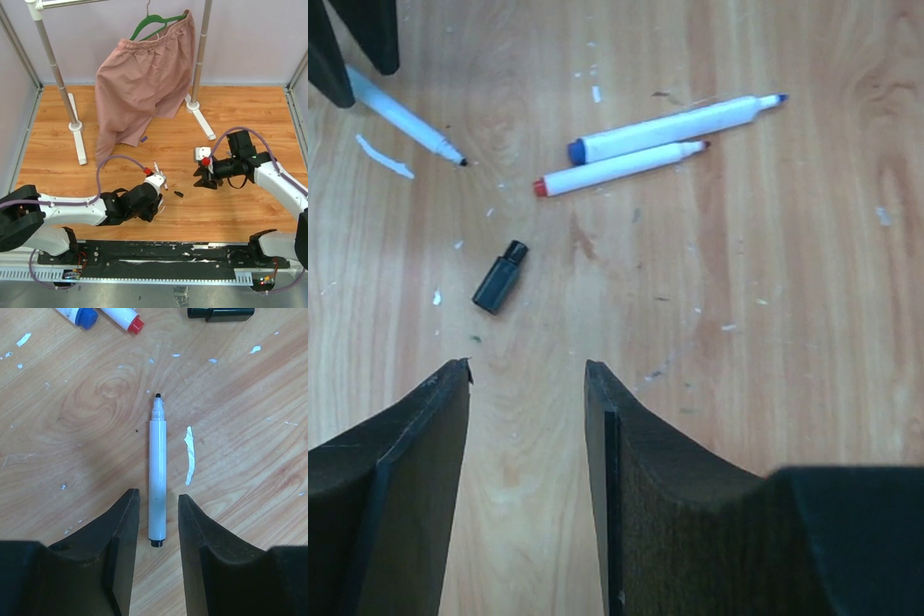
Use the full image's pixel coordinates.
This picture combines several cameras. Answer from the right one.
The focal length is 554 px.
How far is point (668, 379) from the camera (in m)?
0.250
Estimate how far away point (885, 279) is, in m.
0.264
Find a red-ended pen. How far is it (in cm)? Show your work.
Pixel: (621, 168)
Endpoints: (535, 188), (705, 147)
Size in pixels = √((705 − 535)² + (188 − 147)²) = 175 px
True size ≈ 8.4 cm
Depth = focal length × true size / size in pixels = 554 × 8.4 / 175 = 26.6 cm
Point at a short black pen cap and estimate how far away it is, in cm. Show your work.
Pixel: (499, 278)
Endpoints: (482, 308), (522, 243)
Size in pixels = √((522 − 482)² + (308 − 243)²) = 76 px
True size ≈ 3.4 cm
Depth = focal length × true size / size in pixels = 554 × 3.4 / 76 = 24.8 cm
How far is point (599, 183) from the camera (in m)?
0.261
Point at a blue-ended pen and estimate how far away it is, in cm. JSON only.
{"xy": [675, 126], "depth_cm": 25.8}
